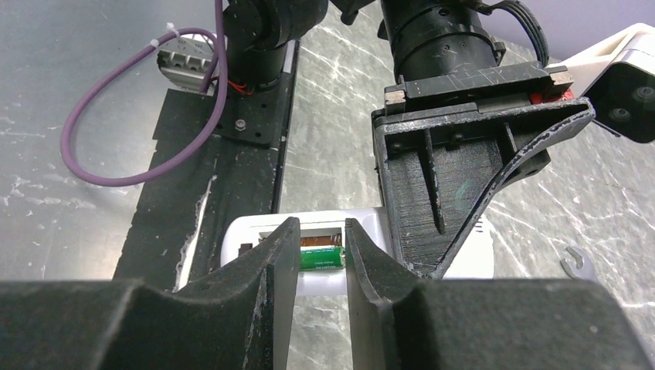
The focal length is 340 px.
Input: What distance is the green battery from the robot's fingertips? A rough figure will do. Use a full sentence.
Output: The green battery is located 23 mm from the end effector's fingertips.
